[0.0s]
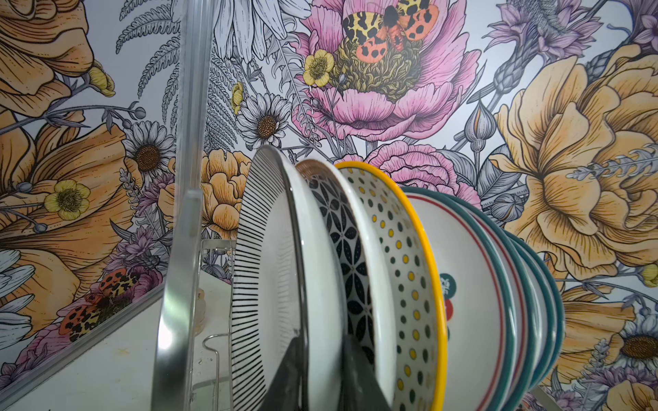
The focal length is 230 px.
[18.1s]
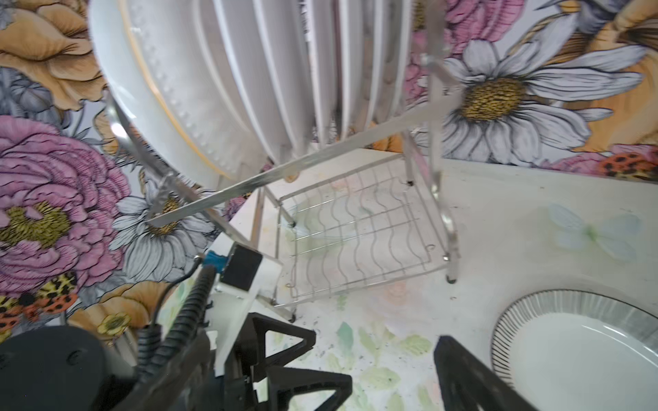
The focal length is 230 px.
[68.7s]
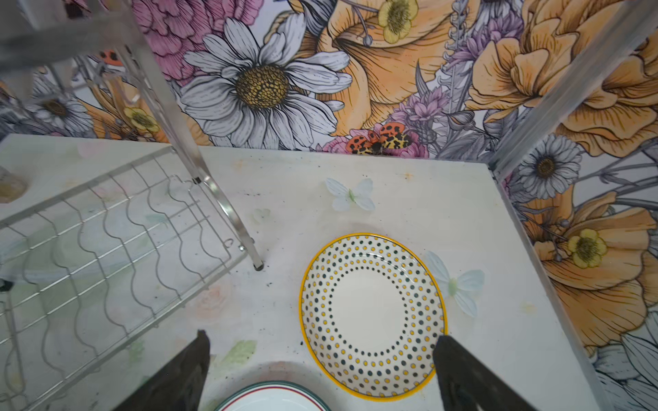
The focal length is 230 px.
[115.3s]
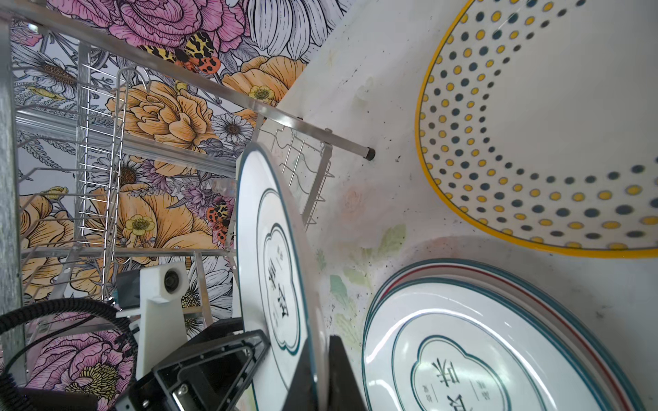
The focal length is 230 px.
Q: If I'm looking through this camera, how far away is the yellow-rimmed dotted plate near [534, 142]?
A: 17.4 centimeters.
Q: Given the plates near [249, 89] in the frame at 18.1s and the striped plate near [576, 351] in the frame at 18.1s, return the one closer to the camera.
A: The plates.
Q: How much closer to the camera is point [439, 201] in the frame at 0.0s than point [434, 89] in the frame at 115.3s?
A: 4.3 centimeters.
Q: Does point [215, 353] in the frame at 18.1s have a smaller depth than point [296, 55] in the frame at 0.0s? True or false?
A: True.
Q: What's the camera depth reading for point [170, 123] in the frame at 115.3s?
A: 64.3 centimeters.
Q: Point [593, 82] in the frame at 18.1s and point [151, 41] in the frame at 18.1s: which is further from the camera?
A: Point [593, 82] in the frame at 18.1s.
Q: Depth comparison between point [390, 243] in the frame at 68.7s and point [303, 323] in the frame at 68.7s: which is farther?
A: Point [390, 243] in the frame at 68.7s.
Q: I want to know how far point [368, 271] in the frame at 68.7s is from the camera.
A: 37.5 centimeters.
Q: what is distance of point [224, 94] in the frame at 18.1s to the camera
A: 20.0 centimeters.
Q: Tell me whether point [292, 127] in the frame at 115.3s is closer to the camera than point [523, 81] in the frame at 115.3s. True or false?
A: False.
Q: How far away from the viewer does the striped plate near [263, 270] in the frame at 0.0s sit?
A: 21.8 centimeters.
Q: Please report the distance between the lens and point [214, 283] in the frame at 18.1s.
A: 19.3 centimeters.
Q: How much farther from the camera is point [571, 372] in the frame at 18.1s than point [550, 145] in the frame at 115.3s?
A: 12.6 centimeters.
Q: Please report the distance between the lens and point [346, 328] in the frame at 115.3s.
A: 33.8 centimeters.
